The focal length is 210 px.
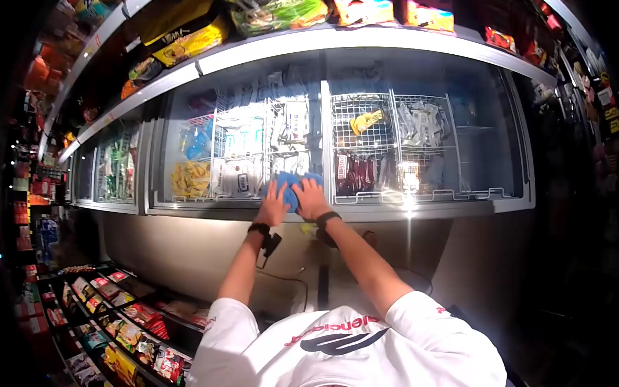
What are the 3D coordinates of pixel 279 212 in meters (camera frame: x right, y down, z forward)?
(-0.089, 0.057, 0.626)

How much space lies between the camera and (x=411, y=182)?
977 millimetres

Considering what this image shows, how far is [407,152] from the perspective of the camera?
92.7cm

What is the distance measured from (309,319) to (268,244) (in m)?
0.25

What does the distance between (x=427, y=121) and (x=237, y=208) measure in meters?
0.94

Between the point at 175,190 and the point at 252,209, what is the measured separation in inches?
20.88

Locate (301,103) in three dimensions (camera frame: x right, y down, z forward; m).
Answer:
(-0.036, -0.414, 0.911)

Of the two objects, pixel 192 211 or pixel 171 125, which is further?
pixel 171 125

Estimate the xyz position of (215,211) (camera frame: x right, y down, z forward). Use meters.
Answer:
(-0.400, 0.079, 0.834)

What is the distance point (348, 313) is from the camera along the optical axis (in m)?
0.35

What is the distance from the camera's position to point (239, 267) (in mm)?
419

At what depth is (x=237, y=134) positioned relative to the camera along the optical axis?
103.0 cm

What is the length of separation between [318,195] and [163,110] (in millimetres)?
979

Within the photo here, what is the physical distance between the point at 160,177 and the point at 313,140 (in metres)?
0.80

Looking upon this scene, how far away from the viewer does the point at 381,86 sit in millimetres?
943

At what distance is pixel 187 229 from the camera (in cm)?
157.6

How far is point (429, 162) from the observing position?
3.034 ft

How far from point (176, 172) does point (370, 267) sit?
109.4cm

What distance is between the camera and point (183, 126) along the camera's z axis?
1.05 m
